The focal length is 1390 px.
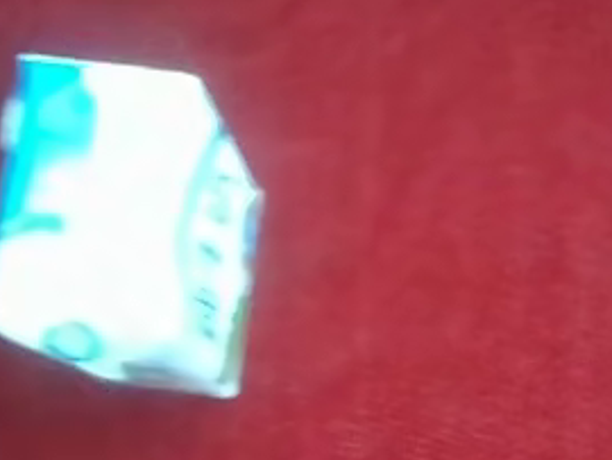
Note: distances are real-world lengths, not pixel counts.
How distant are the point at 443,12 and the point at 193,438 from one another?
148 mm

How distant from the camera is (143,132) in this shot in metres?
0.316

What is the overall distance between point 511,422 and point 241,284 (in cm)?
8.7

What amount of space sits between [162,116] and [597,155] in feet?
0.493

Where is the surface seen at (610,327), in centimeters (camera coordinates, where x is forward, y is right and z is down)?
(39.8, 8.8, 2.8)

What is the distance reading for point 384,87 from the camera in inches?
16.57

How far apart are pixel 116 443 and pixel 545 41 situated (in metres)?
0.174

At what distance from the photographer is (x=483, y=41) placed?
1.383ft

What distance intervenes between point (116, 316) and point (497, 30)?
169 millimetres

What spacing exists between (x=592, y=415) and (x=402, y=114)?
10.5 centimetres

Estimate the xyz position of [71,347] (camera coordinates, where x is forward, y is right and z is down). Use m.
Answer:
(0.312, -0.053, 0.026)

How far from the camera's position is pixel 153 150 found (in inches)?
12.48

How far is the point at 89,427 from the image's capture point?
0.404 m

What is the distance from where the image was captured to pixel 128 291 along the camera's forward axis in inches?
12.23

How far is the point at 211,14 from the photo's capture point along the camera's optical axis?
431 mm

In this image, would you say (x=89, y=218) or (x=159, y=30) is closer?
(x=89, y=218)

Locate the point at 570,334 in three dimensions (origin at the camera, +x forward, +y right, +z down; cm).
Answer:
(39.9, 7.6, 3.0)

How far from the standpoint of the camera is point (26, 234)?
31.0cm

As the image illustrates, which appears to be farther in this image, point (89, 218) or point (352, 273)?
point (352, 273)

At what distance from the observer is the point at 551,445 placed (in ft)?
1.286
